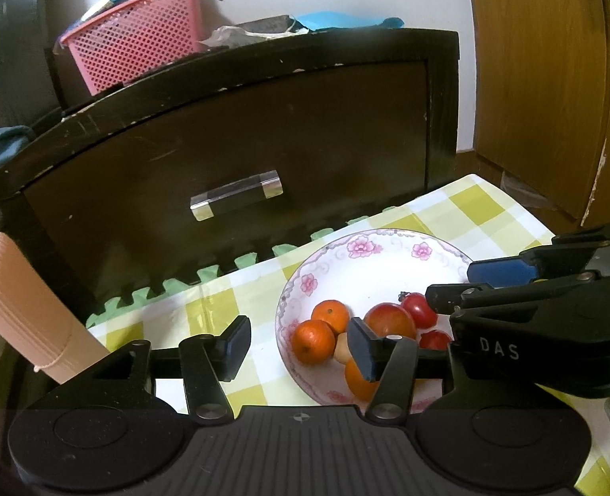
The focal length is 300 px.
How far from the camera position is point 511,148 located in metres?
0.666

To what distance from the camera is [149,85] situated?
7.92 inches

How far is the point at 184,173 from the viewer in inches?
10.41

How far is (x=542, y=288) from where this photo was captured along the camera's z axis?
0.088 meters

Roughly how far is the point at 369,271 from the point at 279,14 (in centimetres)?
58.2

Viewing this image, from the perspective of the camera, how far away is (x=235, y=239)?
328mm

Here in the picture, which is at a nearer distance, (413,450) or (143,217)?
(413,450)

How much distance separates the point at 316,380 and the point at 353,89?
0.261 meters

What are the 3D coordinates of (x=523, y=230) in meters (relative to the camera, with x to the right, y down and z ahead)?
(0.265, -0.023, 0.289)

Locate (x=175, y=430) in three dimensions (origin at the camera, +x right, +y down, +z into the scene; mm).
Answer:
(-28, 39, 50)

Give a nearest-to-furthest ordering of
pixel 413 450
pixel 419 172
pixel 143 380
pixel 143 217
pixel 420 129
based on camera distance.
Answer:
pixel 413 450, pixel 143 380, pixel 143 217, pixel 420 129, pixel 419 172

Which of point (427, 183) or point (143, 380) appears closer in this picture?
point (143, 380)

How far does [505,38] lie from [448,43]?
22.05 inches

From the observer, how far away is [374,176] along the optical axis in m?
0.330

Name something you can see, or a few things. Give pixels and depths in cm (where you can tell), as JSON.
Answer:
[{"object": "pink roll", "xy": [24, 304]}, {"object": "red-yellow apple", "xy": [389, 318], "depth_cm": 20.6}, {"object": "white floral plate", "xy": [389, 261], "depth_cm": 28.5}, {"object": "metal handle", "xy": [236, 195], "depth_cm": 27.7}, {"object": "pink basket", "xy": [139, 38], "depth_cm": 32.8}]

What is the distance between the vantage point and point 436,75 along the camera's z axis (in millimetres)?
264

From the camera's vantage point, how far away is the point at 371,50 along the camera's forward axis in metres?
0.234

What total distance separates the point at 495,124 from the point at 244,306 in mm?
856
